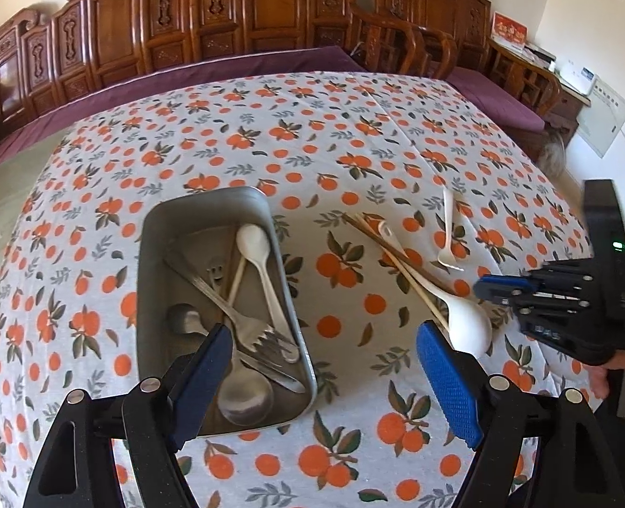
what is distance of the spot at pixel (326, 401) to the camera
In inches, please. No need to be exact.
approx. 8in
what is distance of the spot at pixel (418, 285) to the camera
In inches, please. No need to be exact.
approx. 11in
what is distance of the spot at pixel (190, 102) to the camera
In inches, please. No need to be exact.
approx. 19in
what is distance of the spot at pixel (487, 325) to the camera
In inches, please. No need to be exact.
approx. 9in
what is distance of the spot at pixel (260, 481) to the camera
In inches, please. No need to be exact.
approx. 7in
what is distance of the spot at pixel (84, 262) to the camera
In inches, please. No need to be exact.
approx. 10in
